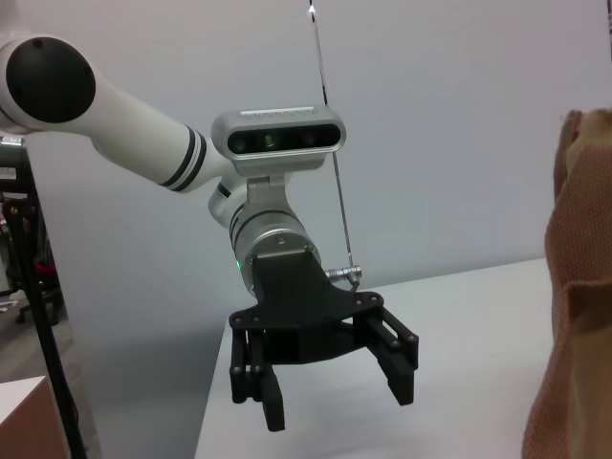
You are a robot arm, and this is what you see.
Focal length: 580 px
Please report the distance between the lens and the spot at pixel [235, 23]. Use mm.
Estimated at 776 millimeters.
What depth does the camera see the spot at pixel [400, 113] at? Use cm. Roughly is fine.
Maybe 81 centimeters.
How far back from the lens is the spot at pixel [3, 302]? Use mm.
Somewhere near 3551 millimeters.
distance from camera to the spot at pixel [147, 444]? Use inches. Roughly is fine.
Maybe 35 inches.
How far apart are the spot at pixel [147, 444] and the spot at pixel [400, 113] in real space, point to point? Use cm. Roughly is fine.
approx 61 centimeters
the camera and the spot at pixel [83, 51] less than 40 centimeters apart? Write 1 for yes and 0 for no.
0
